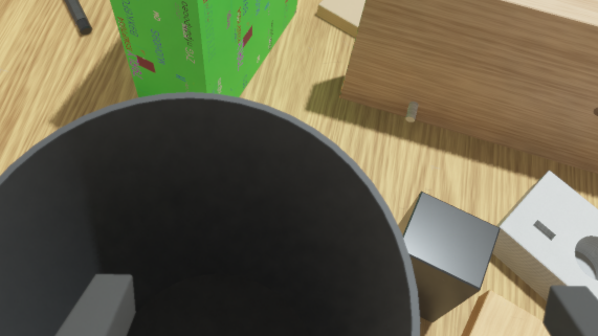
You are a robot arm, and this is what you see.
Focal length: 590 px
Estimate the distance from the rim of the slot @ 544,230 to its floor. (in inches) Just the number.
0.2
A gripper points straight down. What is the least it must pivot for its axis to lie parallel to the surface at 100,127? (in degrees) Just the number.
0
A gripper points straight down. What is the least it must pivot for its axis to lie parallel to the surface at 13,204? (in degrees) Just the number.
0
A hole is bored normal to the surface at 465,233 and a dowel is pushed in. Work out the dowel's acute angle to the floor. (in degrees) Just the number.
90
